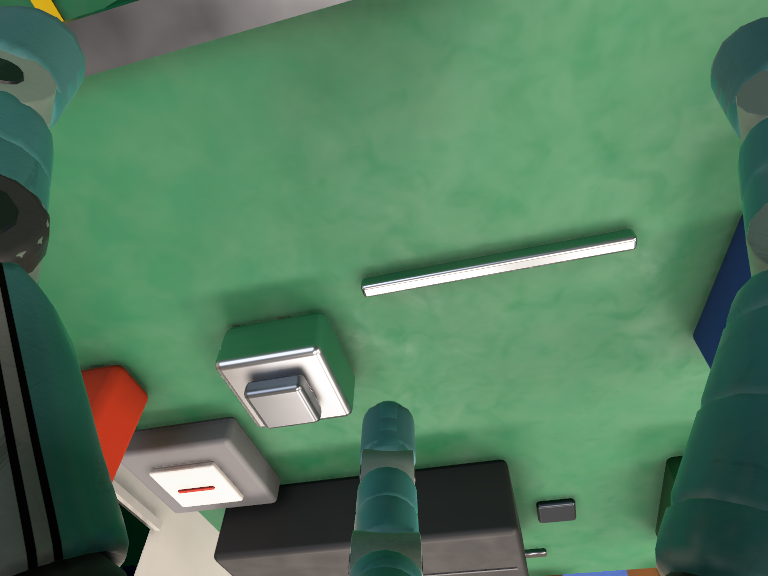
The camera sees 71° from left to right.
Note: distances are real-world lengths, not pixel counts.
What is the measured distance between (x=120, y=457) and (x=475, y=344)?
0.352 meters

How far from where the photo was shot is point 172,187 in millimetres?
401

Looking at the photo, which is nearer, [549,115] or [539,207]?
[549,115]

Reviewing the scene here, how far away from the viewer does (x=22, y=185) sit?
0.240ft

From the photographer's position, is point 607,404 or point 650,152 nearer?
point 650,152

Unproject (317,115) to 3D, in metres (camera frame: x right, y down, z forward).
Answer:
(-0.045, -0.116, 0.361)

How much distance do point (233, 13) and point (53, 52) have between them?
0.243 m

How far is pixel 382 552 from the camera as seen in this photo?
128 millimetres

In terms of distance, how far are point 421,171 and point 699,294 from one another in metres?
0.269

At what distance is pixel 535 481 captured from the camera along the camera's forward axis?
67.0cm

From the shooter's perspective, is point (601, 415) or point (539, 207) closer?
point (539, 207)

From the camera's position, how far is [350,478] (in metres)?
0.665

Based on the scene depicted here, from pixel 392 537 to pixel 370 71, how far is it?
11.32 inches

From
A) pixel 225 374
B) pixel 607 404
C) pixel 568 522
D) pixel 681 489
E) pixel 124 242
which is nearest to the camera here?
pixel 681 489

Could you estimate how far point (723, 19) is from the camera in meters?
0.316

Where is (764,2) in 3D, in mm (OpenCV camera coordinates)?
(220, -165, 310)

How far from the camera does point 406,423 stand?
7.07 inches

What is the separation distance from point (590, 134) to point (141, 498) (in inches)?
55.37

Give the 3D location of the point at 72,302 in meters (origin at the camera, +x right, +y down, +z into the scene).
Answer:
(-0.281, 0.013, 0.483)

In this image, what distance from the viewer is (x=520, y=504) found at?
71.0 cm

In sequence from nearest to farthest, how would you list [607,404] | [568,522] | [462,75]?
[462,75] < [607,404] < [568,522]

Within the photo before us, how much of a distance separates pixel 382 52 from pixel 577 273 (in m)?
0.239

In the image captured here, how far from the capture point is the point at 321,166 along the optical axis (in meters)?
0.386
